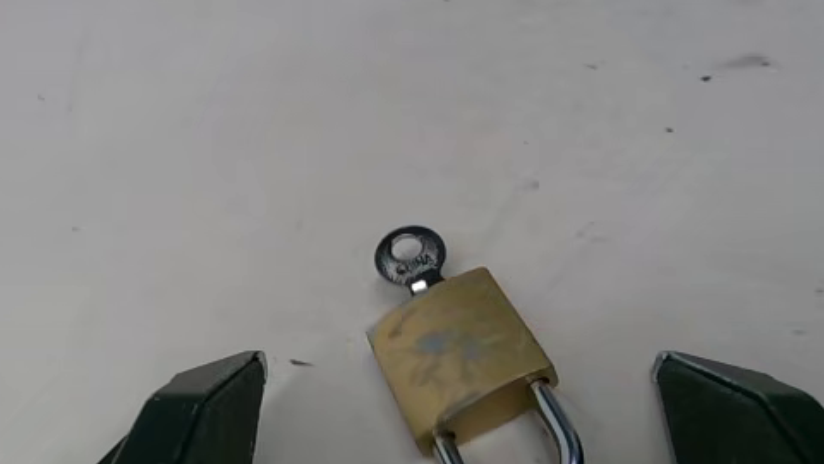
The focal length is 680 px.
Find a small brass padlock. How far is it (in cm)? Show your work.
Position in the image: (464, 366)
Opposite edges: (402, 410), (537, 342)
Span in pixels = sqrt((537 - 402)**2 + (410 - 342)**2) = 151 px
Physical span ~ 2.4 cm
Distance = focal length * physical span / span in pixels = 680 * 2.4 / 151 = 10.8 cm
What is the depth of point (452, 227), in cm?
13.9
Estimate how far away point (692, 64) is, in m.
0.15
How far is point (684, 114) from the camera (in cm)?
14.2
